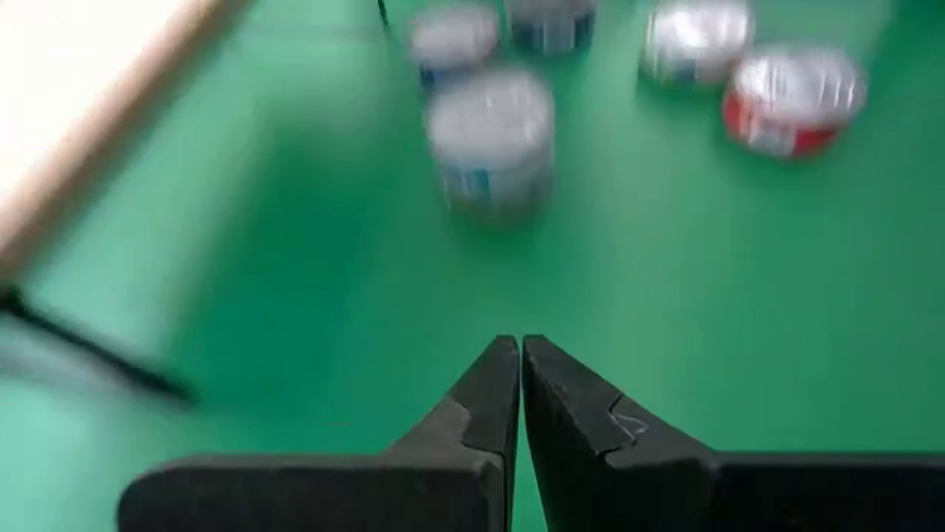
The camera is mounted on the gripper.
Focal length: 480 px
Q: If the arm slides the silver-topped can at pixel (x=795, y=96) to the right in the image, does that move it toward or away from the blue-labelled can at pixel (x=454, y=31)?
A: away from
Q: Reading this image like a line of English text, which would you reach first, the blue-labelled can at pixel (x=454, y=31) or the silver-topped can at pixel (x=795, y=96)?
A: the blue-labelled can
